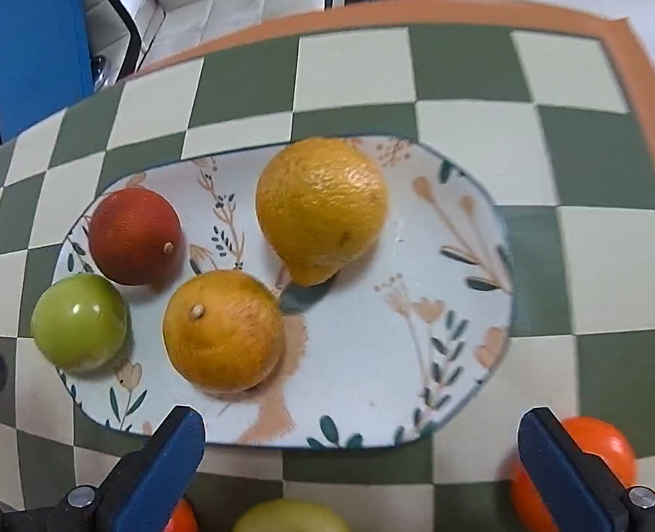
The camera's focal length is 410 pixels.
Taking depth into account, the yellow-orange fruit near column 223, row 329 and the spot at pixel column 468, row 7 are 30 centimetres apart.
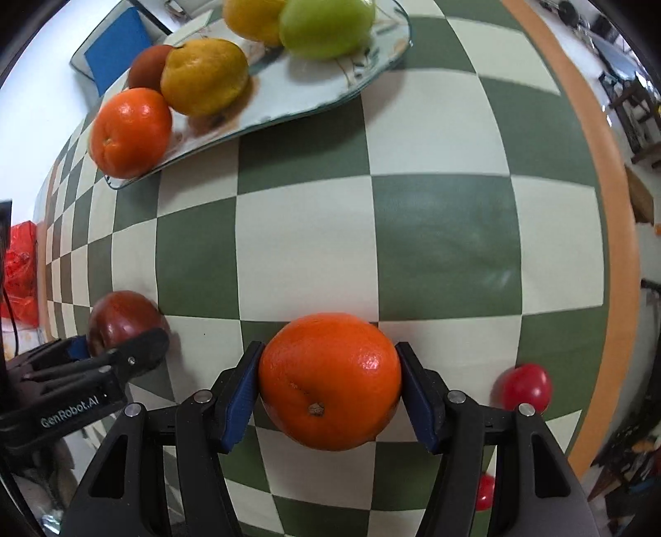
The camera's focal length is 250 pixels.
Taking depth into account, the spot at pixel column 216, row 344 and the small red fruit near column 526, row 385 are 18 centimetres apart.
